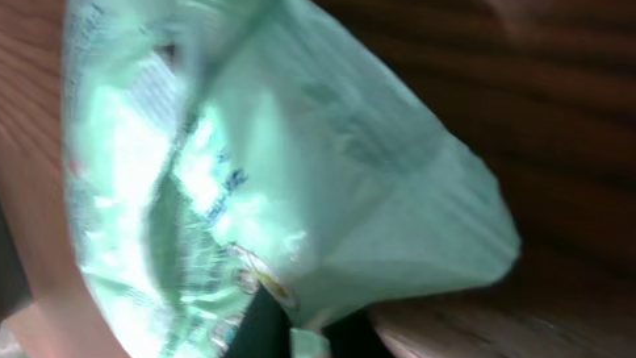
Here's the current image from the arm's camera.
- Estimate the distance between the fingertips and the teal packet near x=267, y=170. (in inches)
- 1.5 in.
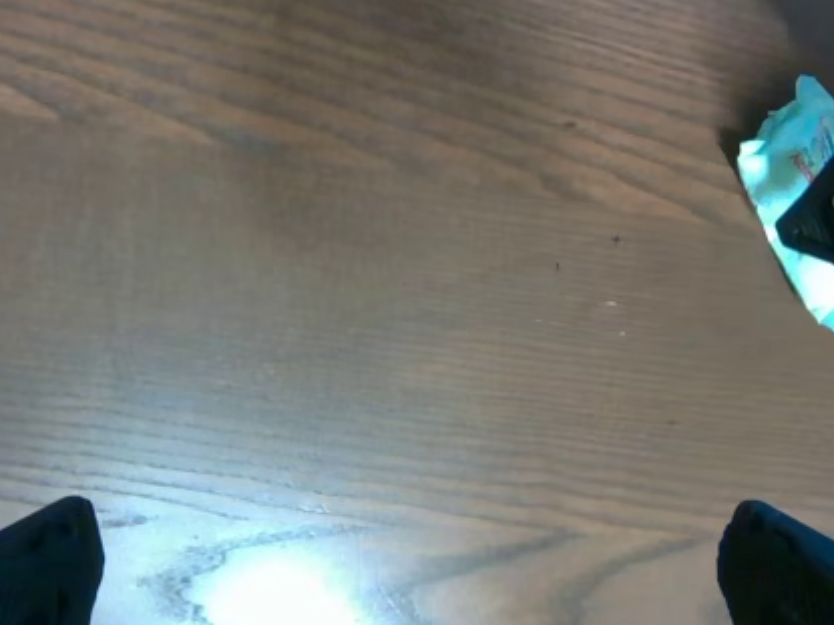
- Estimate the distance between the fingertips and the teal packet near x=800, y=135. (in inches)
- 14.1 in.
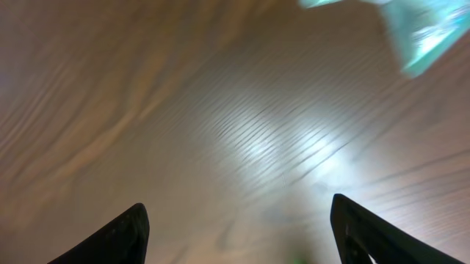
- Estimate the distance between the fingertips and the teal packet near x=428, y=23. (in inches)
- 8.2 in.
